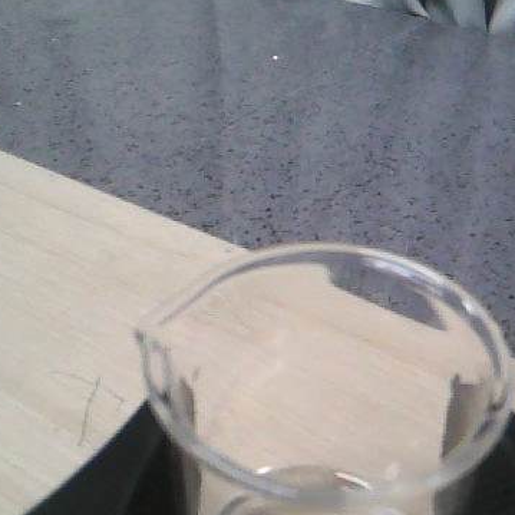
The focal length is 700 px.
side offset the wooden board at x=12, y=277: left by 3 in
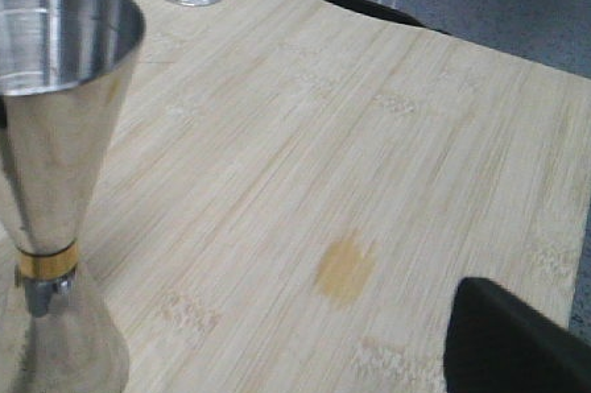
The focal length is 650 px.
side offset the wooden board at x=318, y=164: right by 2 in
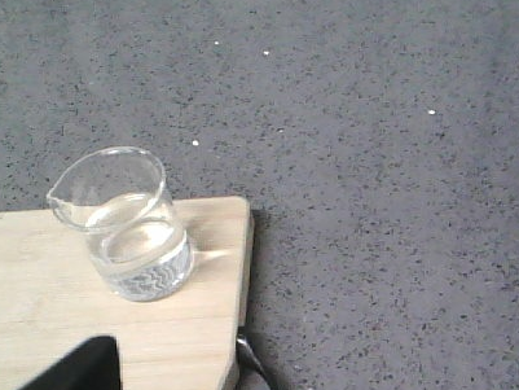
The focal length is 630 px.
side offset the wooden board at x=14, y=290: left by 6 in
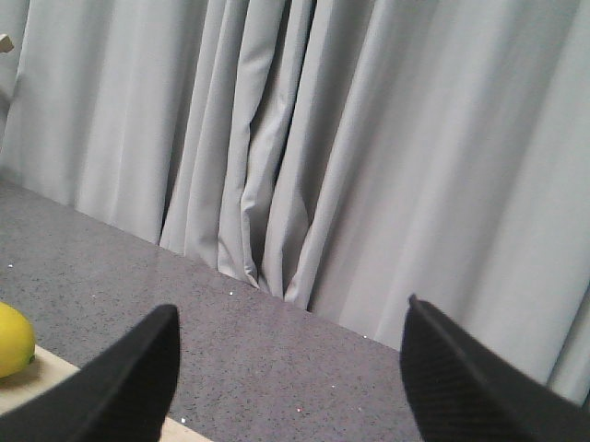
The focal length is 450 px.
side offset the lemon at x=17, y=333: left by 9 in
